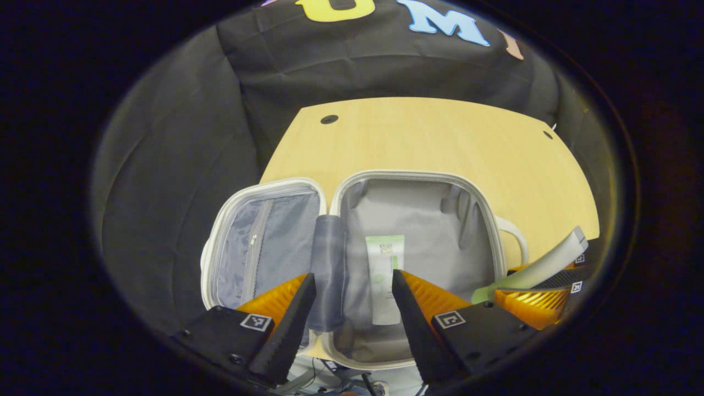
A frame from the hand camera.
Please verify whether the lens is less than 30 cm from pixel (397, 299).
Yes.
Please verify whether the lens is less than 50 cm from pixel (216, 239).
Yes.
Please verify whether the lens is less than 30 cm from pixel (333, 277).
Yes.
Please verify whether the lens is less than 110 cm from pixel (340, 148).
Yes.
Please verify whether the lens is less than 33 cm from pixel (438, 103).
No.
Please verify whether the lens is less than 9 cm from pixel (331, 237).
No.
